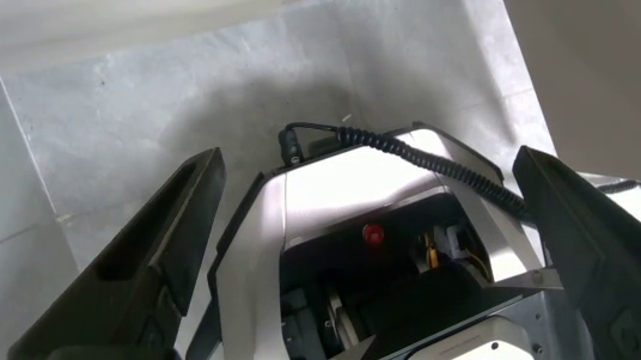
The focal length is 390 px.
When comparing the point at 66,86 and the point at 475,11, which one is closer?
the point at 66,86

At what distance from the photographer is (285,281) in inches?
20.21

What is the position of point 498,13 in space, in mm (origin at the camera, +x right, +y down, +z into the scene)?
(344, -322, 728)

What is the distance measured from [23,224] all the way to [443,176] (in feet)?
1.94

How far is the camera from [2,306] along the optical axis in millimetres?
502

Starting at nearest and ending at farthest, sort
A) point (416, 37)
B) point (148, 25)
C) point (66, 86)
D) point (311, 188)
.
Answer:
point (148, 25)
point (311, 188)
point (66, 86)
point (416, 37)

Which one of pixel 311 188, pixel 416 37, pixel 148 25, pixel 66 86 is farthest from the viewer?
pixel 416 37

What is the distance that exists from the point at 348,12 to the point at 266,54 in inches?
6.42

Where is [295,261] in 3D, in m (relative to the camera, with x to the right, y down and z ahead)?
(-0.032, 0.106, 0.509)

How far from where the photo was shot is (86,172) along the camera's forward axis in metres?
0.64

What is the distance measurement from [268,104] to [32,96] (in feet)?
1.15

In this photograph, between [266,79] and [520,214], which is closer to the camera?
[520,214]

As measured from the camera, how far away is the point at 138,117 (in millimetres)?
641

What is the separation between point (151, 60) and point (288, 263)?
39.4 cm

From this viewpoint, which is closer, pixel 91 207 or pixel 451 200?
pixel 451 200

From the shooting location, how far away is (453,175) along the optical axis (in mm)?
509

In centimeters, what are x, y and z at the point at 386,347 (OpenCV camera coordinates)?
(5.8, 14.7, 33.8)

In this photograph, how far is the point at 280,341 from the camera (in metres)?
0.50

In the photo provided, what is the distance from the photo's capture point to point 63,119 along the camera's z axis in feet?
2.03

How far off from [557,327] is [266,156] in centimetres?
50.5

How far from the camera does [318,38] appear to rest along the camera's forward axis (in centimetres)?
67.6

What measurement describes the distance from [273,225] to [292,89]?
289mm

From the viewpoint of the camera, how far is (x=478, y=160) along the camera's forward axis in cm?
52.7
